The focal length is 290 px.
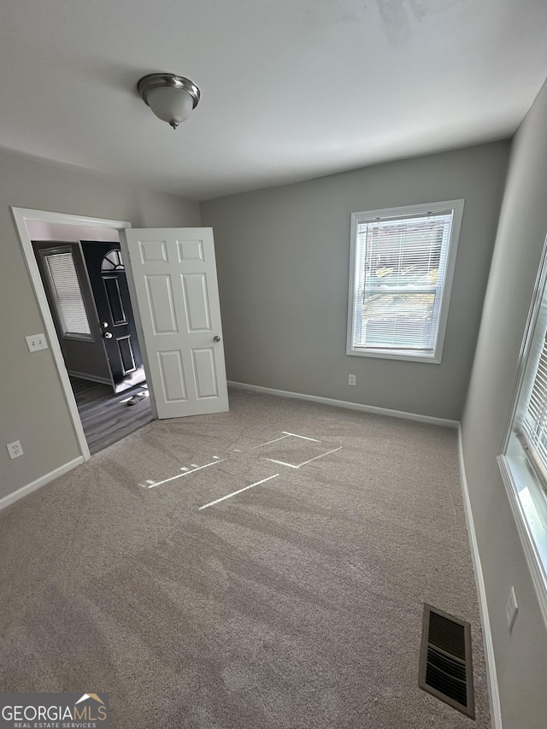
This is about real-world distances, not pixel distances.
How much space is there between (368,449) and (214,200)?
345cm

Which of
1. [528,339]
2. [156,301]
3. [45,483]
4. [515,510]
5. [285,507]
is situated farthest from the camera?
[156,301]

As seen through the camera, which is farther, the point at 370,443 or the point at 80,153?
the point at 370,443

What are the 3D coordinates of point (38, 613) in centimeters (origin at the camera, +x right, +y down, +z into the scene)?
(-119, 126, 146)

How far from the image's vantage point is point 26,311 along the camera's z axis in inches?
87.6

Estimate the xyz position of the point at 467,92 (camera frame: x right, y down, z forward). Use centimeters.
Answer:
(106, -149, 157)

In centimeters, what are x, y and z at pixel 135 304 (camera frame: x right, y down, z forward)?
(-148, -64, 309)

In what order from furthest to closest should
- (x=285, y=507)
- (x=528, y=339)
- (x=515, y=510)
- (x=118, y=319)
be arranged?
(x=118, y=319) → (x=285, y=507) → (x=528, y=339) → (x=515, y=510)

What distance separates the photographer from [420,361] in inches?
115

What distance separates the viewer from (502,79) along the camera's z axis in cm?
147

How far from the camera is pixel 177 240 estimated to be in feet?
9.89

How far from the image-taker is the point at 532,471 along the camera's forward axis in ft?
3.82

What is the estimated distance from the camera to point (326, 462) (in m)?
2.50

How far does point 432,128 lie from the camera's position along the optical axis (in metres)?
1.99

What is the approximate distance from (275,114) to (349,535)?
2.61 m

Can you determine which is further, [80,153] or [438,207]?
[438,207]

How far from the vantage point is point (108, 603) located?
4.84ft

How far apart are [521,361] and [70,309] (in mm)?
5521

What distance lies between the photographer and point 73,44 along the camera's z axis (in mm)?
1138

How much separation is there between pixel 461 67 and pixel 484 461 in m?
2.05

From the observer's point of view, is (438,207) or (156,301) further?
(156,301)

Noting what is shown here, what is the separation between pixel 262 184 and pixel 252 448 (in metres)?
2.78

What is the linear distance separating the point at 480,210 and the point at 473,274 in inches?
20.0
